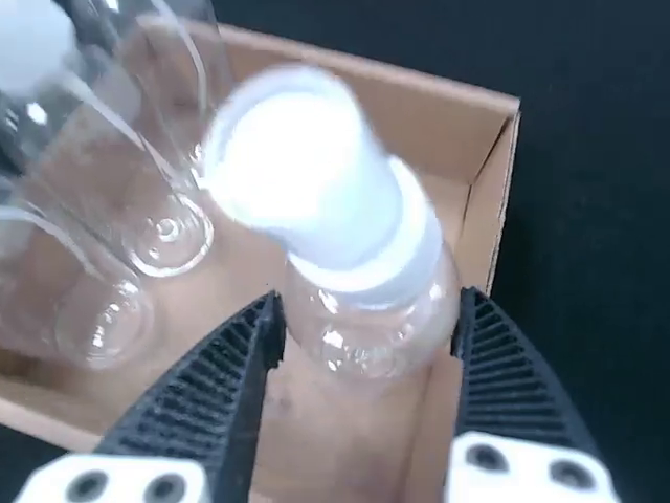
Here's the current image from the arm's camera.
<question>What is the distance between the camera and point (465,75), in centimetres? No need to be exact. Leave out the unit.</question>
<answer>24</answer>
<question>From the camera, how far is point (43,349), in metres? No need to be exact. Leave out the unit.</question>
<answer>0.17</answer>
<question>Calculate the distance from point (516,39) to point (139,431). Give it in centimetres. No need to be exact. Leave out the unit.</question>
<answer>25</answer>
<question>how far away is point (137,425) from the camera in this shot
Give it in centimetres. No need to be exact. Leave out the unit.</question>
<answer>9</answer>
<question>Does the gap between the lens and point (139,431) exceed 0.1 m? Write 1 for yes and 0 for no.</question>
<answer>0</answer>
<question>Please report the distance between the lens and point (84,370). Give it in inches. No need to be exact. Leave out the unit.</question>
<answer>7</answer>
